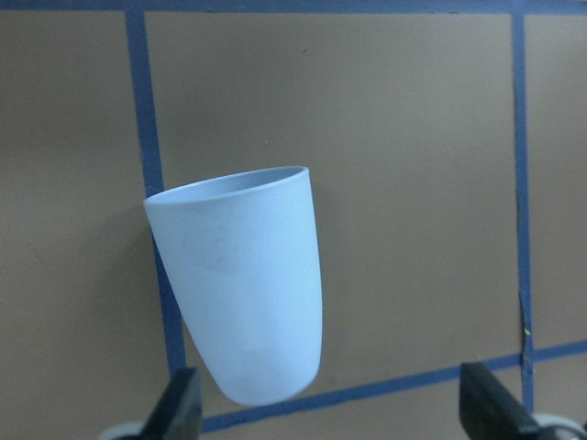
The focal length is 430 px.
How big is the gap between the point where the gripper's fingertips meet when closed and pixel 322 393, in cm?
11.7

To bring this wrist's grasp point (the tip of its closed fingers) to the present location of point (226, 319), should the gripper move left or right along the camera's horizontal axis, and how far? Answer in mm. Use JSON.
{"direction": "left", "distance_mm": 41}

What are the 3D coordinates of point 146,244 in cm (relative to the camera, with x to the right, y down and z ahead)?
(-8.1, 1.2, 23.2)

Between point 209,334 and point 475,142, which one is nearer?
point 209,334

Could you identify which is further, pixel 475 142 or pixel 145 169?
pixel 475 142

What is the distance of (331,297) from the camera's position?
26.2 cm

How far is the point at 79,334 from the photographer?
0.743ft

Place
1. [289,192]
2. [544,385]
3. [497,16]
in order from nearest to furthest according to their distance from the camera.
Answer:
[289,192] < [497,16] < [544,385]

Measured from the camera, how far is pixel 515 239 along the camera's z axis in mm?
294

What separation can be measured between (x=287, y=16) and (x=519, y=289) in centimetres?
23.7

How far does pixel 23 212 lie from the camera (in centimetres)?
21.5

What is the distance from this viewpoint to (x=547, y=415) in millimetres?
314

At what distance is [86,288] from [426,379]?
220mm

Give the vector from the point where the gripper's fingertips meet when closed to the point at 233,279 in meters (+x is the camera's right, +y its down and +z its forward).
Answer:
(-0.037, -0.034, 0.013)

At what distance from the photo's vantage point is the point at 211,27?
0.231m

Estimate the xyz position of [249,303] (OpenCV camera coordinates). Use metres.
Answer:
(-0.019, 0.034, 0.178)

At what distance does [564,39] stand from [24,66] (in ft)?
1.090

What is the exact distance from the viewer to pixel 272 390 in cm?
19.6

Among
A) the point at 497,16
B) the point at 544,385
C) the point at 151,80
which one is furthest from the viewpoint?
the point at 544,385

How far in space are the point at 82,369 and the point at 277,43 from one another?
0.686 ft

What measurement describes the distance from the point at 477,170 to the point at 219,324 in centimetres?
19.8

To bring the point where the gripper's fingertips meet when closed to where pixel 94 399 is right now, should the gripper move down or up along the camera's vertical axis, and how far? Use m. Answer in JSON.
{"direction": "down", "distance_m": 0.039}

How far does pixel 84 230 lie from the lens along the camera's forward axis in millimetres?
223

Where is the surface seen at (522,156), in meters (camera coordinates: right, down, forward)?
(0.155, -0.045, 0.289)

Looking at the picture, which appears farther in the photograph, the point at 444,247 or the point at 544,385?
the point at 544,385

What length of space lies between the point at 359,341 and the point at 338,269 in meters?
0.050

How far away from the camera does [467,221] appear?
283mm
